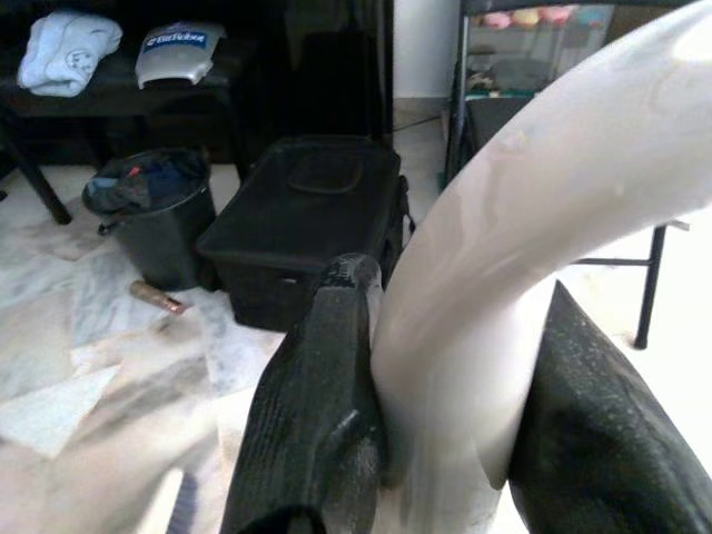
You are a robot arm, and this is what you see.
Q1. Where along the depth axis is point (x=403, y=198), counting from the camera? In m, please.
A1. 1.029

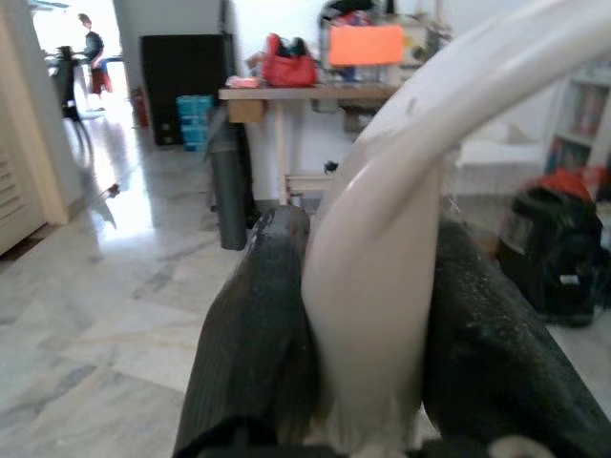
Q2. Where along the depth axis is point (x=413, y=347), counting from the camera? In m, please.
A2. 0.063

